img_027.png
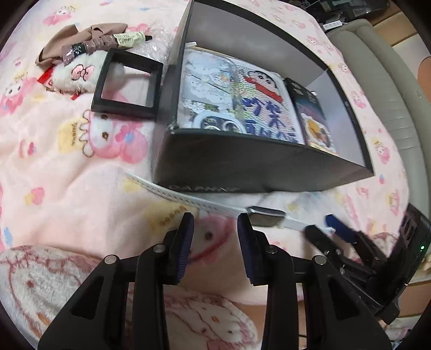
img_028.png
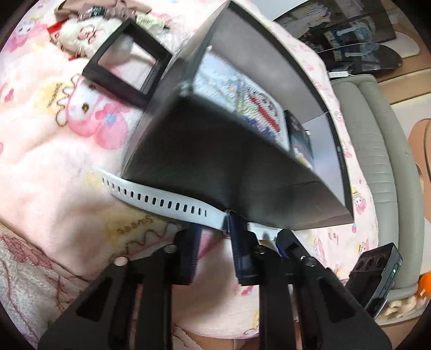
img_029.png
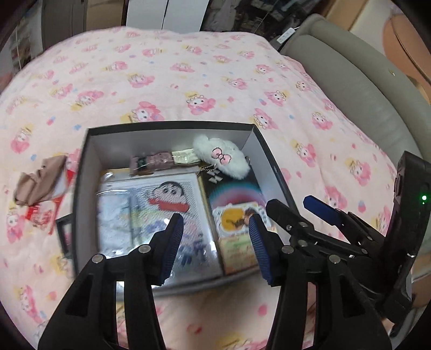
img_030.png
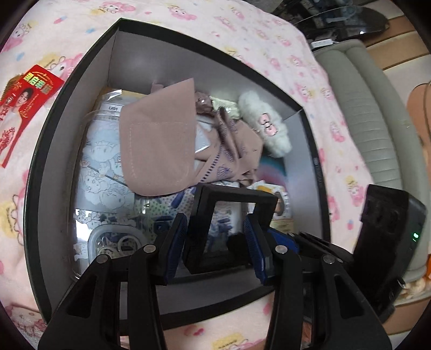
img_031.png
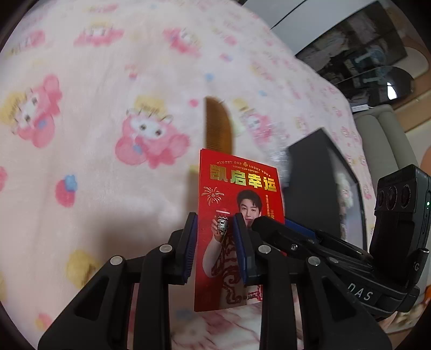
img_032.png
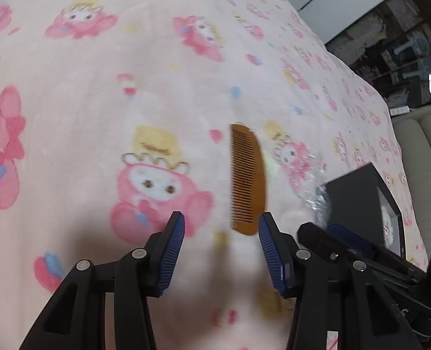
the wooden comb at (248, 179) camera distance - 20.4 cm.
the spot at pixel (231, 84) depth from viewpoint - 23.1 cm.
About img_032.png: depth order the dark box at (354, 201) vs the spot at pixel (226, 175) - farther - The dark box at (354, 201).
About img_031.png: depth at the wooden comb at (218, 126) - 23.3 cm.
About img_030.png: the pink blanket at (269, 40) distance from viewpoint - 49.7 cm.
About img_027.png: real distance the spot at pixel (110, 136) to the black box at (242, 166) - 13.3 cm.
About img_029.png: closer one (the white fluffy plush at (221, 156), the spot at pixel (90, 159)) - The spot at pixel (90, 159).
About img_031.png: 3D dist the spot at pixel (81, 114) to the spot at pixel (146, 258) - 16.1 cm.
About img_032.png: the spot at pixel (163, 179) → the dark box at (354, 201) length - 25.4 cm.
